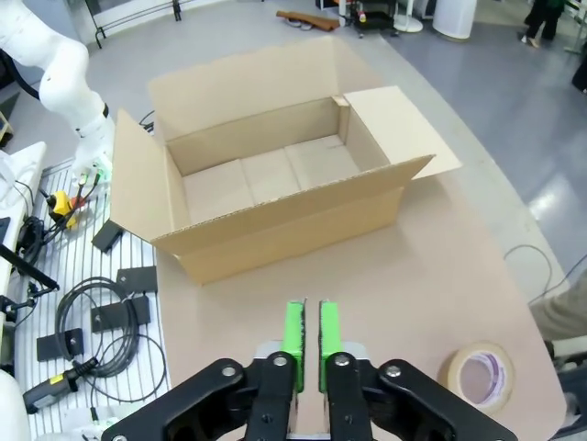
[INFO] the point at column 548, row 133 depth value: 6.4 feet
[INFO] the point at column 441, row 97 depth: 7.0 feet
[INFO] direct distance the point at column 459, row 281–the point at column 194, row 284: 1.5 feet
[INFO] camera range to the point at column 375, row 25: 8.3 feet
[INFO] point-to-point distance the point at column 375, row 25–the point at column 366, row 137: 8.7 feet
